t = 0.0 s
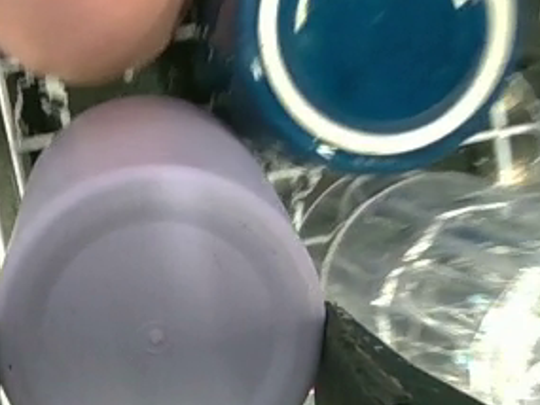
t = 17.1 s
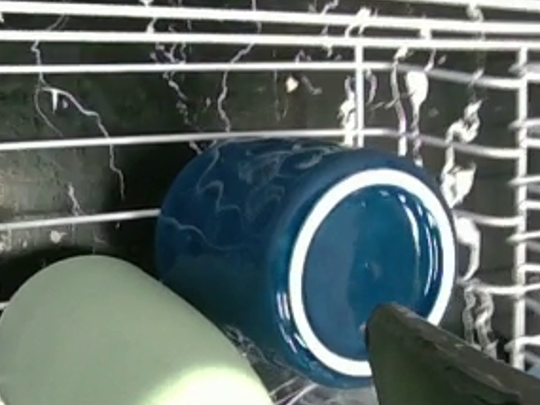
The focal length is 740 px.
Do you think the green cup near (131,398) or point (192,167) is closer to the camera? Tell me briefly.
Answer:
The green cup near (131,398) is in front.
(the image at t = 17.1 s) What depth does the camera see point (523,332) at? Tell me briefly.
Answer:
18.0 inches.
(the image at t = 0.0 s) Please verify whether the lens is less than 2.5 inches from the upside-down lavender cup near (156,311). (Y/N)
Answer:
N.
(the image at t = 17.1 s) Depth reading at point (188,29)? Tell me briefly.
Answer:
It's 13.1 inches away.
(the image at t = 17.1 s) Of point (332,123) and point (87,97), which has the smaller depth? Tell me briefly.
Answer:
Point (87,97) sits closer.
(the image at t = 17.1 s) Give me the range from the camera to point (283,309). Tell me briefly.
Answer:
I'd estimate 9.4 inches.
